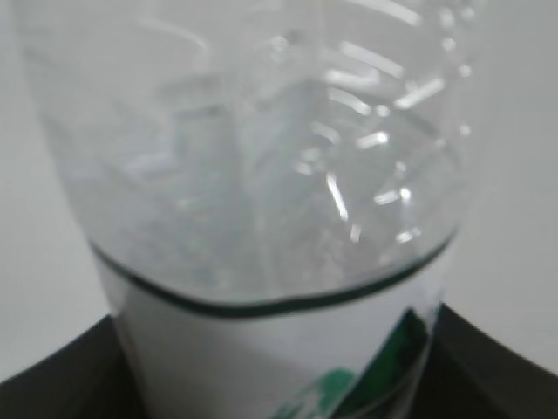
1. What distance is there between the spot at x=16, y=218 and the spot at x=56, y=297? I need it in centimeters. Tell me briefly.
7.5 cm or so.
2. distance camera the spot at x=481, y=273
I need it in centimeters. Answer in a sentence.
It's roughly 29.1 cm from the lens.
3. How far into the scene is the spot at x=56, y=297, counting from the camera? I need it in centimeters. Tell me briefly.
Depth: 34.2 cm.
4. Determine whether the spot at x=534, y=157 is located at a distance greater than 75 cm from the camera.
No.
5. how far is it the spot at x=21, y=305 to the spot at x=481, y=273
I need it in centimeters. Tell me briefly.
Best guess: 32.1 cm.
